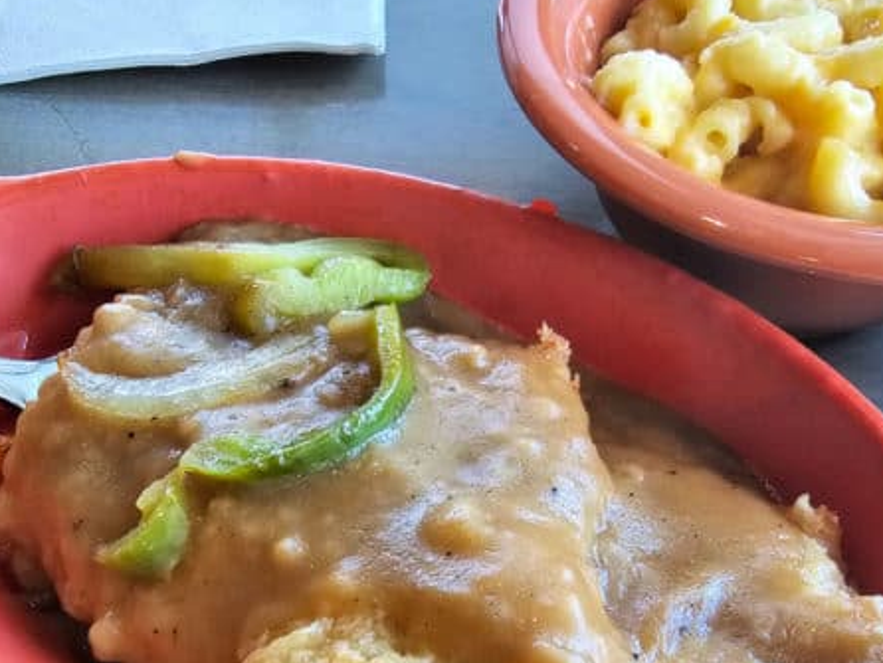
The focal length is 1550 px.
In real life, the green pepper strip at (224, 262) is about 7.0 centimetres long.
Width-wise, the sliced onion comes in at 0.8 centimetres.
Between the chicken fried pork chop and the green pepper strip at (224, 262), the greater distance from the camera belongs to the green pepper strip.
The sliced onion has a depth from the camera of 28.7 centimetres.
